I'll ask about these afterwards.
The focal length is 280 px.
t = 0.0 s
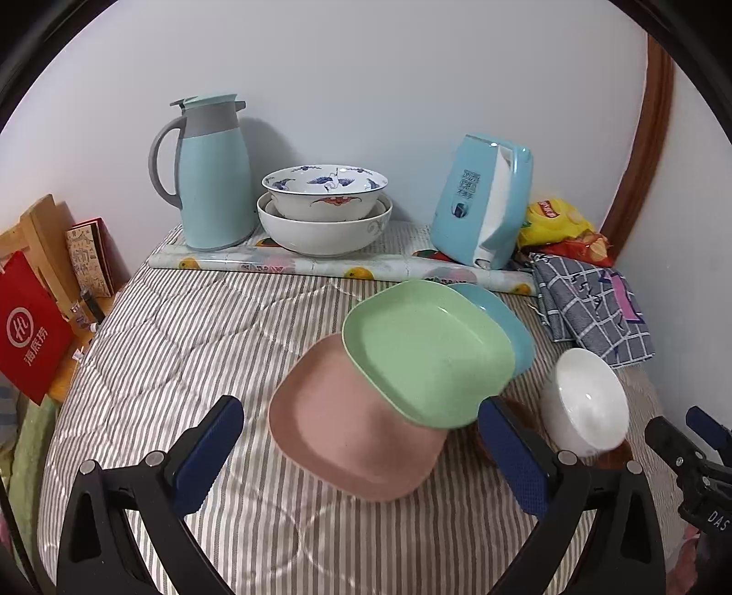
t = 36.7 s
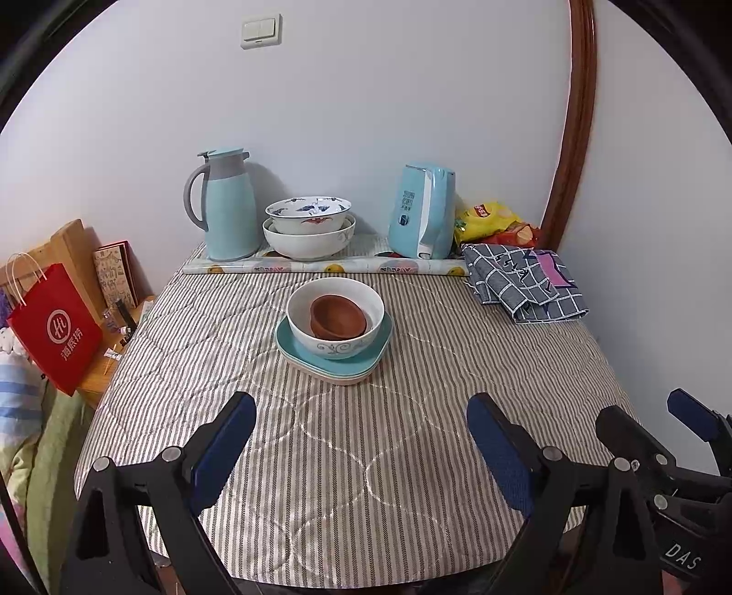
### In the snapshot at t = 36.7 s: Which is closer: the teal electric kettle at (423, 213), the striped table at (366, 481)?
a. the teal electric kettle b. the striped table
b

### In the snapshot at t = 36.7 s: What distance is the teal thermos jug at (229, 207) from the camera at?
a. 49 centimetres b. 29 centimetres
a

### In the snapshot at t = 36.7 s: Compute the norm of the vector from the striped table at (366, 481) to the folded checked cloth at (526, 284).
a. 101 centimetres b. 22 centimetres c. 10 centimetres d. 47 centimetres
d

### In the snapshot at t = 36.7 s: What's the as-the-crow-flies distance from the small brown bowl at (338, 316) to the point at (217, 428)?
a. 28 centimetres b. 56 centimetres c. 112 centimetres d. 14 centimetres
a

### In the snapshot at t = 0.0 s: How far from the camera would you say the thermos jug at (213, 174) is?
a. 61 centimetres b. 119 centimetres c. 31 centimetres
c

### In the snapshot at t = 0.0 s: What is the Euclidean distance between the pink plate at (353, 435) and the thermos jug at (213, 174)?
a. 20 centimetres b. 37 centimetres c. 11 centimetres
b

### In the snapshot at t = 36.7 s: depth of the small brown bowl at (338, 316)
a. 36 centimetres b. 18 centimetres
a

